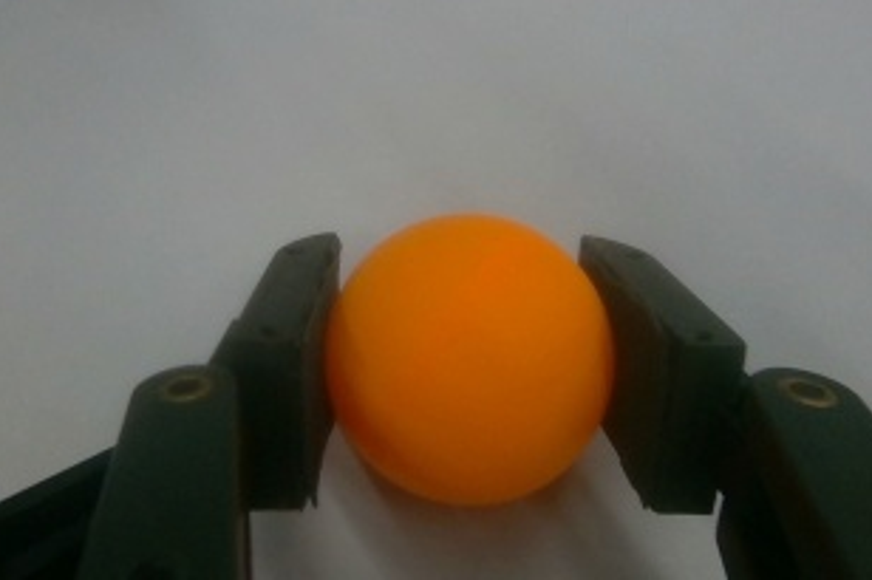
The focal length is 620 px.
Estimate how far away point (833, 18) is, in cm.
15.6
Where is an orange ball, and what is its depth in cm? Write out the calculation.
Pixel: (471, 349)
Endpoints: (469, 216), (469, 505)
Span in pixels = 505 − 216 = 289 px
True span ≈ 3.4 cm
Distance = focal length × true span ÷ span in pixels = 620 × 3.4 ÷ 289 = 7.3 cm
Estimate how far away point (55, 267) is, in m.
0.122
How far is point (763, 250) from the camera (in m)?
0.124
